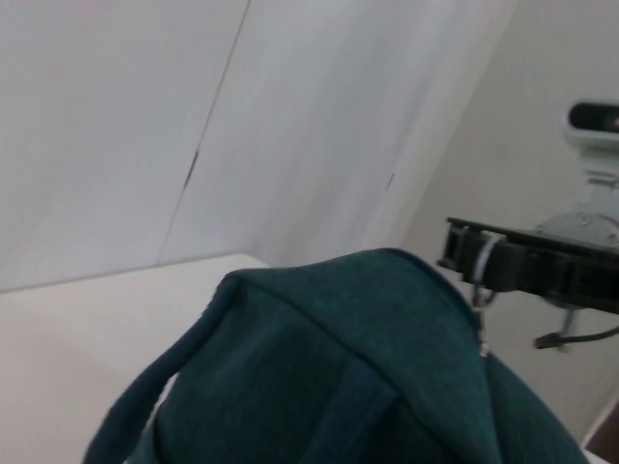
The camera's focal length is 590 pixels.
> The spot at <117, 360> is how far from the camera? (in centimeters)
49.4 centimeters.
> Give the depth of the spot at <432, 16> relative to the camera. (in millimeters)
1081 millimeters.
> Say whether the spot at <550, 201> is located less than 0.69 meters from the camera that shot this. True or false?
False.
